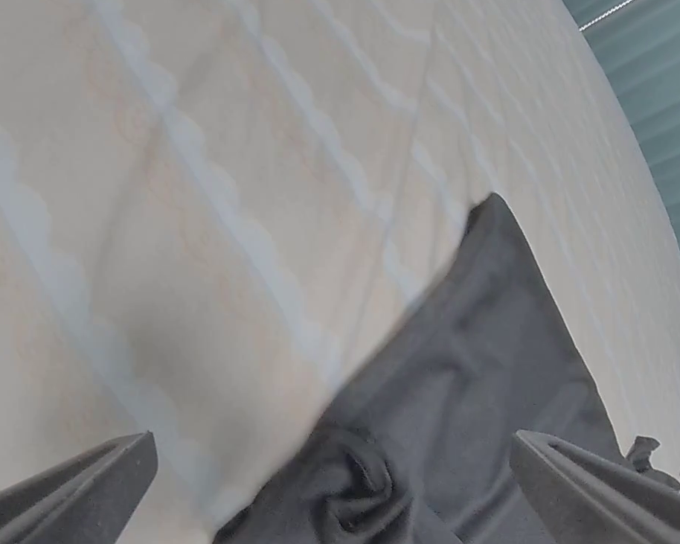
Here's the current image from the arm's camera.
point (x=233, y=511) vs point (x=625, y=88) farther = point (x=625, y=88)
point (x=343, y=530) z-depth (mm) = 150
depth reading for point (x=262, y=114) (mm) = 190
nearer item, point (x=373, y=173) vs point (x=68, y=300) = point (x=68, y=300)
sensor-to-point (x=492, y=281) distance (mm) = 260
